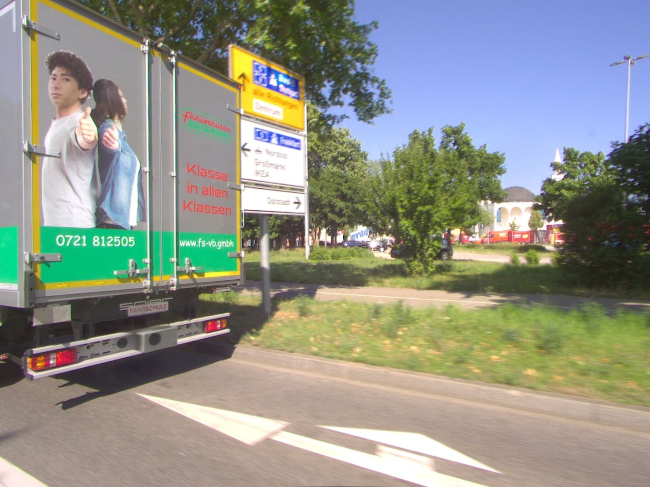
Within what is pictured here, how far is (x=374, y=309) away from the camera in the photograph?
7568 millimetres

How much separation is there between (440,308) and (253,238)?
18.0 feet

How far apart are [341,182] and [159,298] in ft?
123

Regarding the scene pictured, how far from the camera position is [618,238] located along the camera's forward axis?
34.1 feet

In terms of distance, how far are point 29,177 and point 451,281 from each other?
42.0ft

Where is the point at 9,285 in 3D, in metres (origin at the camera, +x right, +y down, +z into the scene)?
(-2.77, 0.36, 3.61)

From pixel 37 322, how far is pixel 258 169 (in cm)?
420

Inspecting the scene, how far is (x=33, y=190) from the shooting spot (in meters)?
3.35

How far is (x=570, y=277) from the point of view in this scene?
13025 mm

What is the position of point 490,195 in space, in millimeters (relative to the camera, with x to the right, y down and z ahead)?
(8978, -2486, 21289)

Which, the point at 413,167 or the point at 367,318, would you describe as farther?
the point at 413,167

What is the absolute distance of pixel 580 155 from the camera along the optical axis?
1141 inches

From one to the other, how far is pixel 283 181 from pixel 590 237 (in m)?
8.61

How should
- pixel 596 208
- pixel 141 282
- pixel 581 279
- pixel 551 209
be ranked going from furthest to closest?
pixel 551 209 > pixel 581 279 > pixel 596 208 > pixel 141 282

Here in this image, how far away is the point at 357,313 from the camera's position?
306 inches

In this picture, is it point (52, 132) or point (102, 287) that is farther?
point (102, 287)

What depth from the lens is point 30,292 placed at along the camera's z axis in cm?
338

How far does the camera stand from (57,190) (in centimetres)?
356

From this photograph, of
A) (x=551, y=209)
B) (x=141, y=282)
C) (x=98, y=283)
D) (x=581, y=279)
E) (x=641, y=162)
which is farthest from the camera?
(x=551, y=209)

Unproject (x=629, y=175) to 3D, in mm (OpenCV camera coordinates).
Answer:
(8347, -1804, 10657)

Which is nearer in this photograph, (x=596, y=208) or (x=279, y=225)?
(x=596, y=208)

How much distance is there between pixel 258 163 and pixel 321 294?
5121 millimetres

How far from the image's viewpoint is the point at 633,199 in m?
10.6
